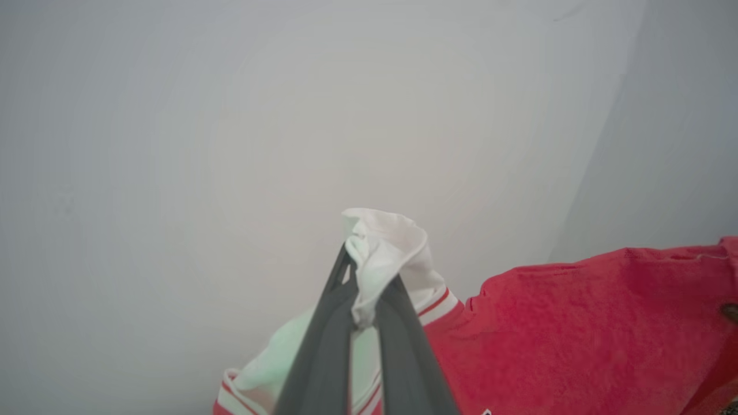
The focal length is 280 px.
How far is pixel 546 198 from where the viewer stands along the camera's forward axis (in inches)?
20.94

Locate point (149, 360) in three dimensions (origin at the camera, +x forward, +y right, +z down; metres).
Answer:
(0.432, -0.345, 0.259)

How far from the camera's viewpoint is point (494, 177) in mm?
486

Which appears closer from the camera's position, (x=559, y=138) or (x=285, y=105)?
(x=285, y=105)

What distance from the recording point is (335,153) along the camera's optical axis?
0.405 metres

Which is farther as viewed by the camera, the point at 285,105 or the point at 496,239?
the point at 496,239

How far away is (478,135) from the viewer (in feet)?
1.490

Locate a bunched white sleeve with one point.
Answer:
(383,242)

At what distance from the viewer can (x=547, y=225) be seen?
55.6 cm

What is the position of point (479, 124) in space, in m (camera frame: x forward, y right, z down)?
(0.449, 0.179, -0.117)

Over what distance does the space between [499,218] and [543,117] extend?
190mm

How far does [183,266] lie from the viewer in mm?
399

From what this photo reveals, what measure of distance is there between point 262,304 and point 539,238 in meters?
0.534

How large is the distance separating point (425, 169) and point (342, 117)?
0.497 ft

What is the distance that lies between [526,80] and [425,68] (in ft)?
0.605

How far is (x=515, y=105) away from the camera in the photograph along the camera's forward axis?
458mm

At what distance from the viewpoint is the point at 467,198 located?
485mm
